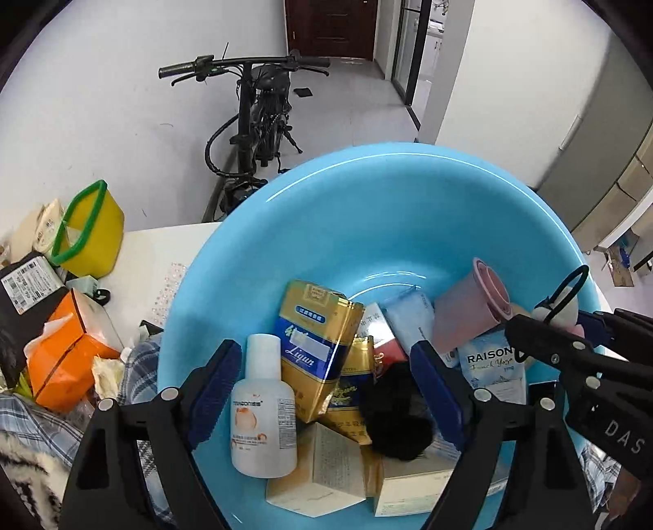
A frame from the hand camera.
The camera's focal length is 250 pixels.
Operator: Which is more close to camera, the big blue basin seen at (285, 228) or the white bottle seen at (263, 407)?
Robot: The white bottle
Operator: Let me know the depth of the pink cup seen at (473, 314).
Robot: Approx. 15.8 cm
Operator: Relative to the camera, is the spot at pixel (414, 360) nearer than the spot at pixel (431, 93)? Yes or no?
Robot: Yes
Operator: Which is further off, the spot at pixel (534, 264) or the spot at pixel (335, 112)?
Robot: The spot at pixel (335, 112)
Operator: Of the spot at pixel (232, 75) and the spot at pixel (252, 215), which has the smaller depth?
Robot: The spot at pixel (252, 215)
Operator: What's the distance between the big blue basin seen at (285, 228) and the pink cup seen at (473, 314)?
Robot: Approx. 14.2 cm
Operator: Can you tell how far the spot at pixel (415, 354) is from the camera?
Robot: Approx. 10.4 cm
